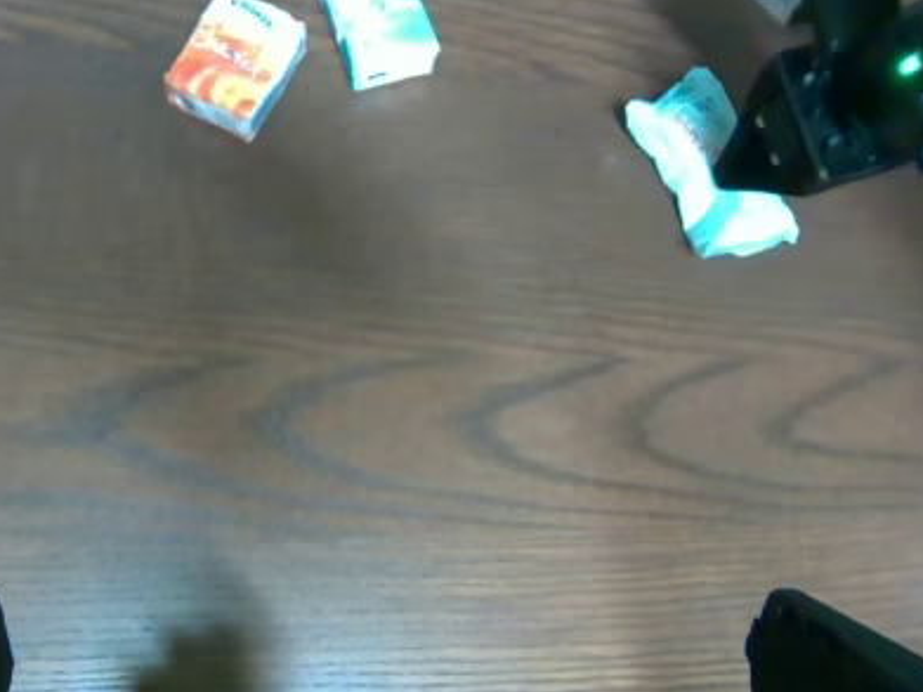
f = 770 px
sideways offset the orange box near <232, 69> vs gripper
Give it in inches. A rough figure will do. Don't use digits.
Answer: left three inches
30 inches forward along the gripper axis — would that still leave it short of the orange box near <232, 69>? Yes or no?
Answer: no
